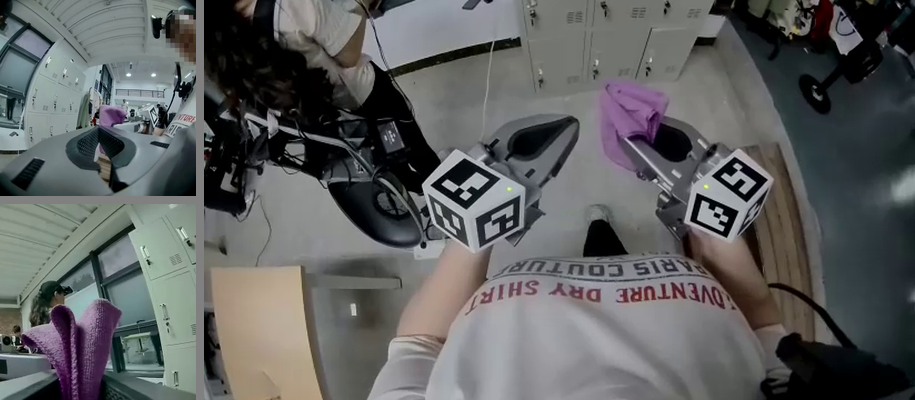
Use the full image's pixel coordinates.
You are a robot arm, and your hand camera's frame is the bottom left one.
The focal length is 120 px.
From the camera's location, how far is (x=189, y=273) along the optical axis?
0.712m

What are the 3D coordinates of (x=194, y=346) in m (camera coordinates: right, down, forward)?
(0.616, 0.269, 0.654)

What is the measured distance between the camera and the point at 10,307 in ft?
13.000

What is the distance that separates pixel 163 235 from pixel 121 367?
77.10 inches

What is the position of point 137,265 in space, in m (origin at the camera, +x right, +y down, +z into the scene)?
(0.581, -0.530, 1.743)

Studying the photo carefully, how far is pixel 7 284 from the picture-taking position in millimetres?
3201

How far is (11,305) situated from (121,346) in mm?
4175

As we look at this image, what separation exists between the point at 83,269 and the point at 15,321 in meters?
3.557

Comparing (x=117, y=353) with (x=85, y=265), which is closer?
(x=117, y=353)

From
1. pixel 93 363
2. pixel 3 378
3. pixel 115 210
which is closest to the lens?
pixel 93 363

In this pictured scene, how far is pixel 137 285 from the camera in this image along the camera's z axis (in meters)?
1.840

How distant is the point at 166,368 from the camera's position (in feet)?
2.438

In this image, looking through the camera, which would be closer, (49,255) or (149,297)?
(149,297)

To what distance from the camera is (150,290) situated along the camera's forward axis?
0.874 m

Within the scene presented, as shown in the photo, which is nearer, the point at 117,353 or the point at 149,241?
the point at 149,241

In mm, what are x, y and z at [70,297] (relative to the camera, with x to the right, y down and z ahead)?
(-655, -101, 2872)

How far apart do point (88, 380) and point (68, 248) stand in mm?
2573

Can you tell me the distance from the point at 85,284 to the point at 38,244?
1.263 meters

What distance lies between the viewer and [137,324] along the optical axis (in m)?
1.789

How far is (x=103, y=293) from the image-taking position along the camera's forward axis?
212.7 cm

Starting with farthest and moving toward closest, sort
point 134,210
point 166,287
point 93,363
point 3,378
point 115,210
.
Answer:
point 115,210
point 134,210
point 166,287
point 3,378
point 93,363

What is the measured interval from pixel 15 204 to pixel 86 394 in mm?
2171

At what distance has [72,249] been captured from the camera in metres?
2.313
